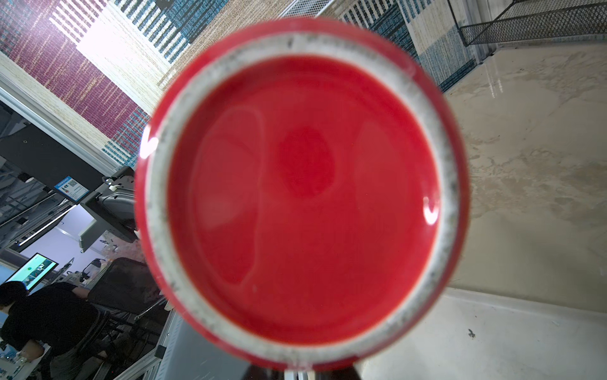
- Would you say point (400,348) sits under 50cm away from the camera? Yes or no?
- Yes
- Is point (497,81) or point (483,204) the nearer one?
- Point (483,204)
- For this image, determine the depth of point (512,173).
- 33.2cm
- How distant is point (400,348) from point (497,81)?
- 56.2cm
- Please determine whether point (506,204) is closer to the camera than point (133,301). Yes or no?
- Yes
